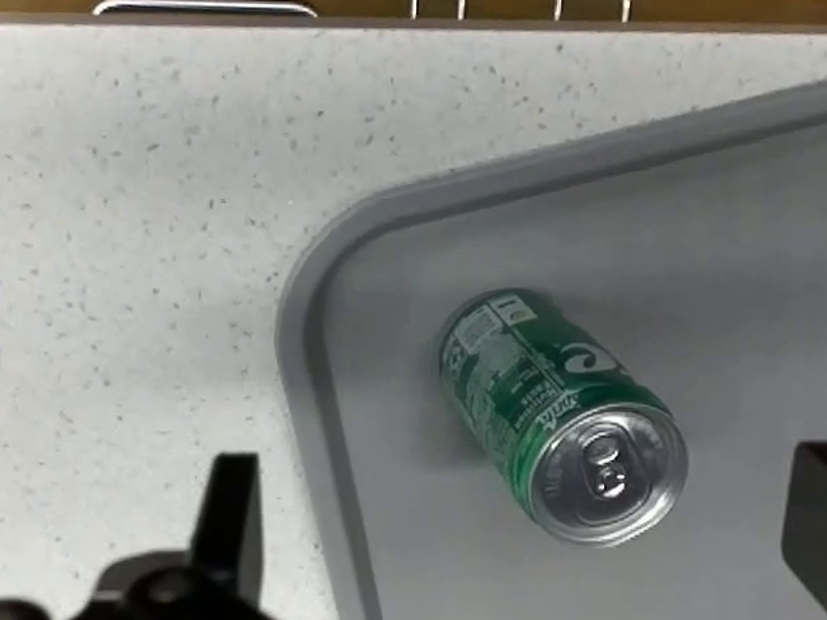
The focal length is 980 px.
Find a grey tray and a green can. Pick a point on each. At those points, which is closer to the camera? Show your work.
Grey tray: at (752, 235), depth ≈ 40.8 cm
Green can: at (579, 436), depth ≈ 30.6 cm
Compare the depths: 30.6 < 40.8
Closer: green can
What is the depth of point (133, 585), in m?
0.114
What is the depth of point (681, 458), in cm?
31.6
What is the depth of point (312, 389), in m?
0.383
